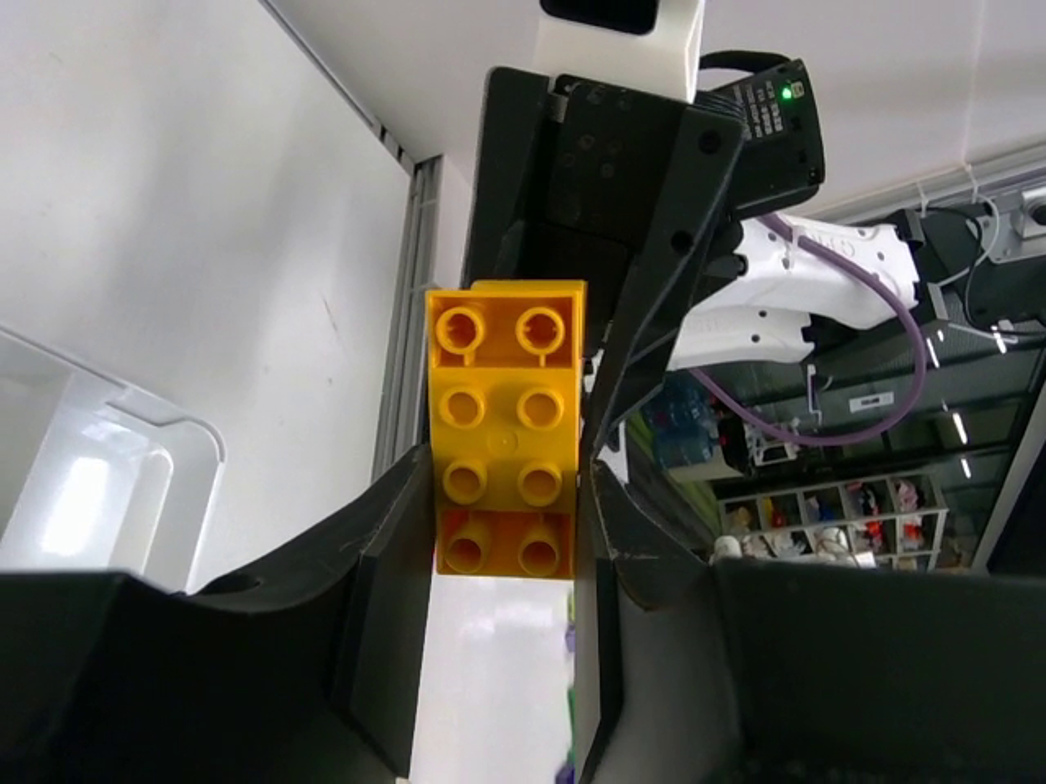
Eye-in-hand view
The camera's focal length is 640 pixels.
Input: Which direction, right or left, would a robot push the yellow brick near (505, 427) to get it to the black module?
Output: Right.
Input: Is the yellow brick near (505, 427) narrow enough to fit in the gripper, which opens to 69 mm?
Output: Yes.
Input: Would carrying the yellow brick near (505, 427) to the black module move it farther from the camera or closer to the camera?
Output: Farther.
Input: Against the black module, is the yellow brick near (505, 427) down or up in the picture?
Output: Down.
